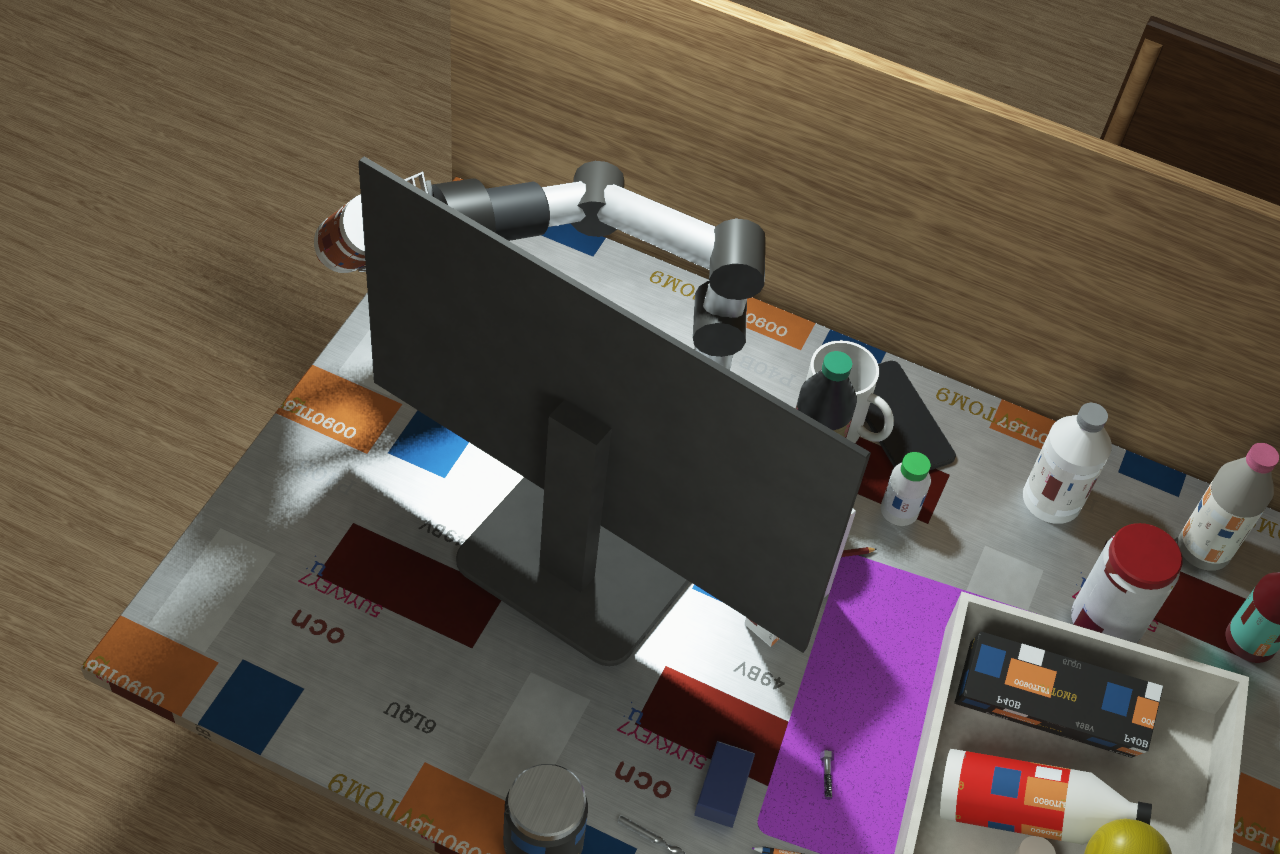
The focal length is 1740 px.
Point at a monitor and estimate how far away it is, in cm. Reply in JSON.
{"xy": [599, 438], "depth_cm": 163.0}
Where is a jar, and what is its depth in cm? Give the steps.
Position in the image: (545, 812)
Opposite edges: (504, 809), (587, 809)
Span in pixels = 587 - 504 = 83 px
Actual span ≈ 7.6 cm
Depth = focal length × actual span / span in pixels = 1740 × 7.6 / 83 = 159.3 cm
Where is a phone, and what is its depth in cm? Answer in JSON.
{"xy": [907, 420], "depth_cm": 201.4}
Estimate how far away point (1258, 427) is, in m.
1.921
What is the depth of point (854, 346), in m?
1.947
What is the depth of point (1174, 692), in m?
1.815
